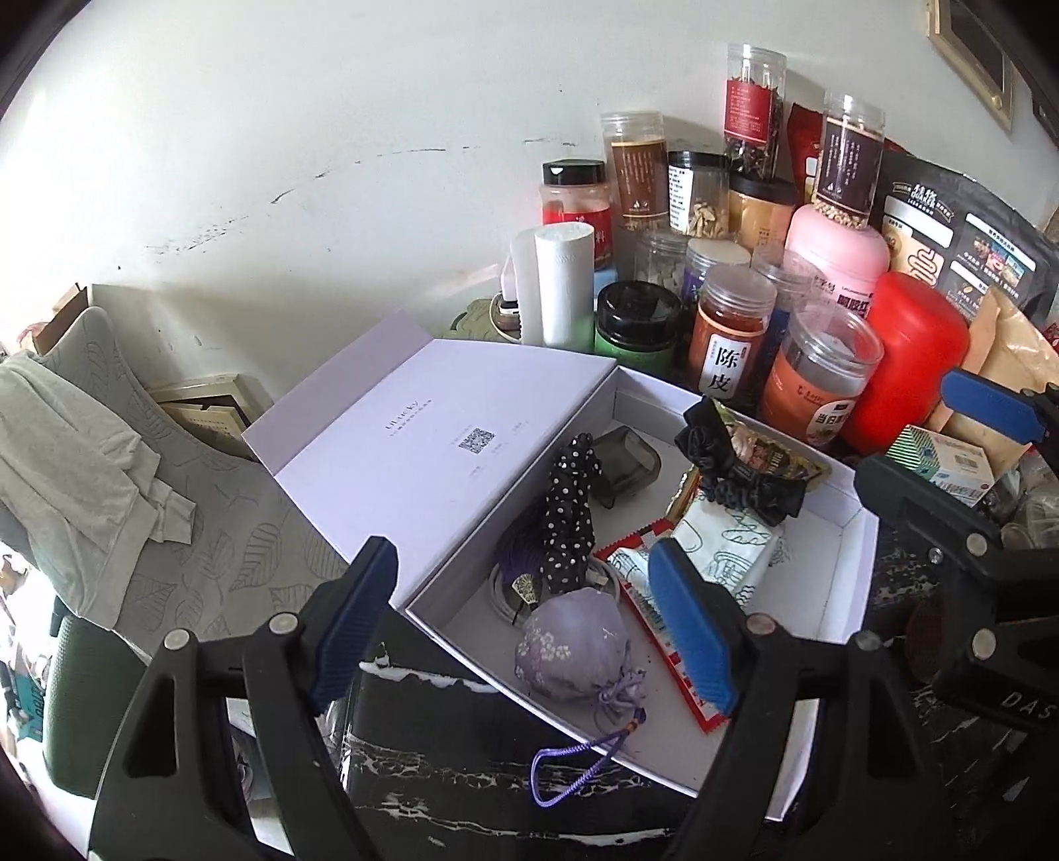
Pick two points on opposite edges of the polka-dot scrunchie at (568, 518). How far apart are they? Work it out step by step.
Actual size ≈ 2.8 cm
Opposite edges: (545, 511), (590, 515)
Size in the image = √((590 - 545)² + (515 - 511)²) = 45 px
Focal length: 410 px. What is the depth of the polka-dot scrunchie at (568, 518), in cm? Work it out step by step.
Distance = focal length · actual size / size in the image = 410 · 2.8 / 45 = 25.5 cm
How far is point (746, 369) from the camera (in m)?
0.303
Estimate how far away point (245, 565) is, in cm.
57.1
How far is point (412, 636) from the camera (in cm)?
24.0
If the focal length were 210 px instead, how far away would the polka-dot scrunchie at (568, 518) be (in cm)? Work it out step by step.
Distance = focal length · actual size / size in the image = 210 · 2.8 / 45 = 13.1 cm
